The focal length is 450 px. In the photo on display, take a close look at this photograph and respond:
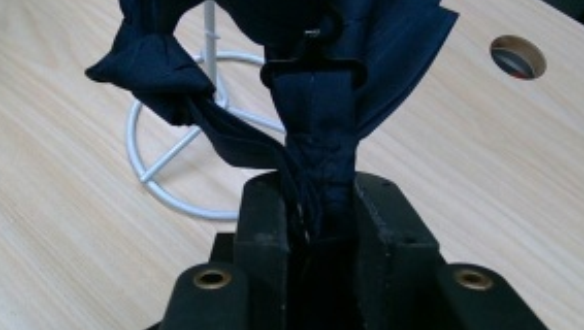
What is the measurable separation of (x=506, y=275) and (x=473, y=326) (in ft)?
0.871

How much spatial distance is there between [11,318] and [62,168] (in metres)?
0.097

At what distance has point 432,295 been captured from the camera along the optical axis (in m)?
0.073

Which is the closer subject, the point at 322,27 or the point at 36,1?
the point at 322,27

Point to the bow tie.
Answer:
(327, 67)

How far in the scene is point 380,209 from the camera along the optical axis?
0.278 ft

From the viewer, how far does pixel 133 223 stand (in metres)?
0.277

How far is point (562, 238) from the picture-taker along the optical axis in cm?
31.3

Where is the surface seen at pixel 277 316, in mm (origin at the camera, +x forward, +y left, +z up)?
(76, 3, -26)

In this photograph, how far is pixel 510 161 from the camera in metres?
0.338

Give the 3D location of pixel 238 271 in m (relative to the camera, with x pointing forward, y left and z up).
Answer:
(0.072, 0.009, -0.017)

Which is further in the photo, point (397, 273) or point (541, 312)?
point (541, 312)

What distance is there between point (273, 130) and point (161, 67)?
0.232 meters

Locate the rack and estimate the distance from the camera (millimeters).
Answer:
(166,163), 288 millimeters

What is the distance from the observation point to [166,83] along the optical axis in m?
0.093

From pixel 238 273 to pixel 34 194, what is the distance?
25.8 cm

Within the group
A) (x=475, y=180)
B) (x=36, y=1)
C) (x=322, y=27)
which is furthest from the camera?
(x=36, y=1)

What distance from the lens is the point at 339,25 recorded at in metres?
0.100

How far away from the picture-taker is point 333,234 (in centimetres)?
9.1
